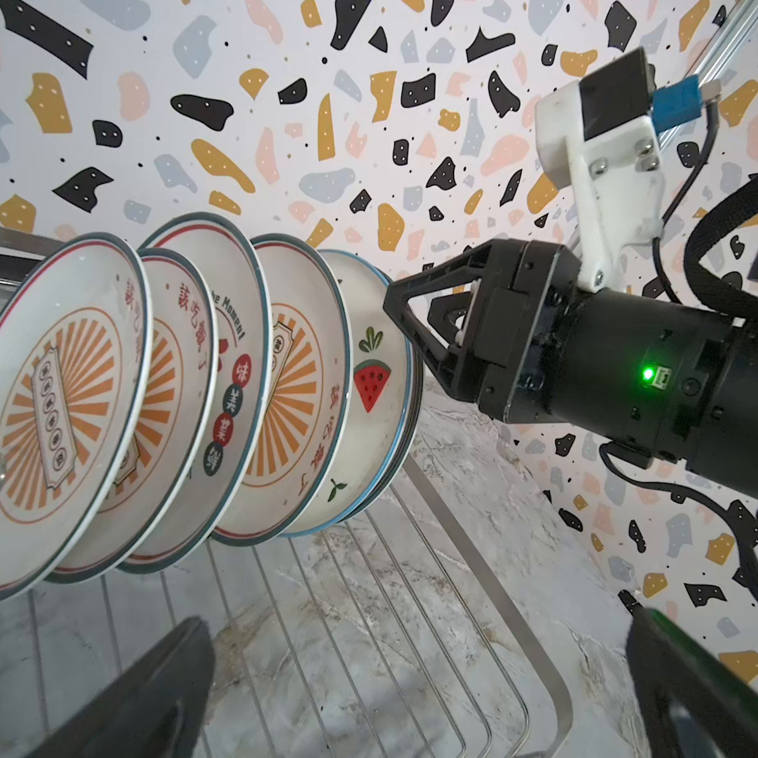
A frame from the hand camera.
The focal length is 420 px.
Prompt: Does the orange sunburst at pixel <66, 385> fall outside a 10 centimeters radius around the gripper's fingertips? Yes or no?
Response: Yes.

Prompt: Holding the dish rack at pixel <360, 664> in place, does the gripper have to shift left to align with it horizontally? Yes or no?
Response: Yes.

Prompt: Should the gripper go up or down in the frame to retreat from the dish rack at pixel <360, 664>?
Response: Up.

